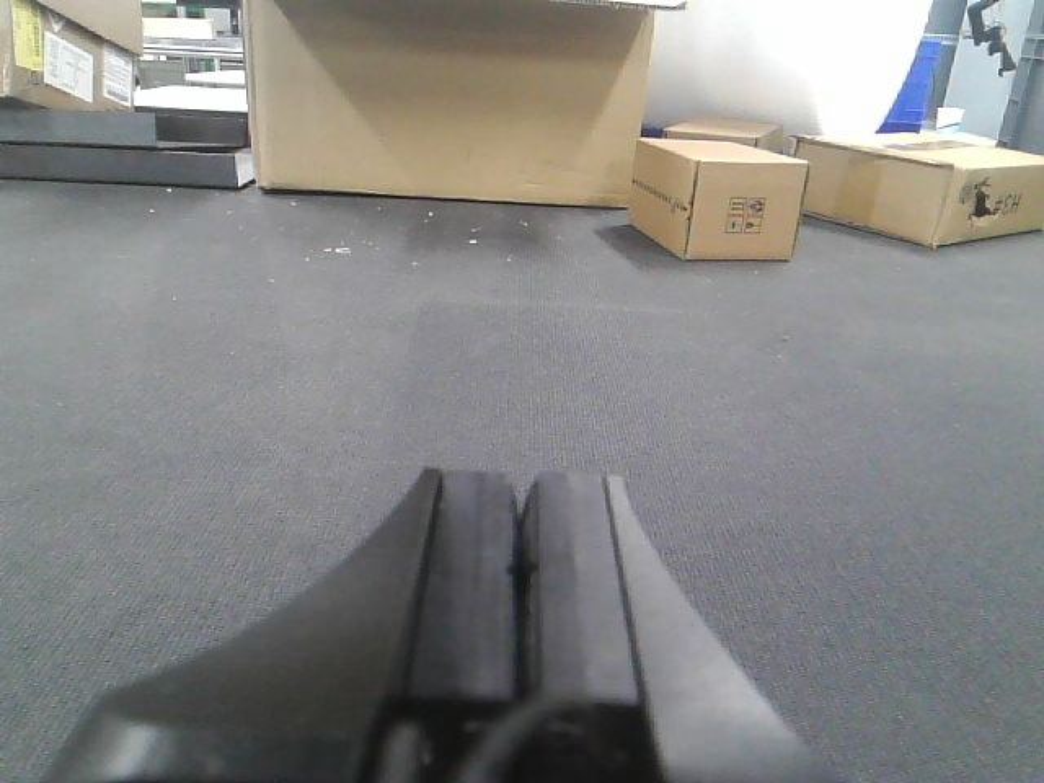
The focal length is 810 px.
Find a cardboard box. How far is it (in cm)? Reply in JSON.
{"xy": [712, 199], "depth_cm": 73.9}
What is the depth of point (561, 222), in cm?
87.6
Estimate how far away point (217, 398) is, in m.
0.450
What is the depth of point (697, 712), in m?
0.069
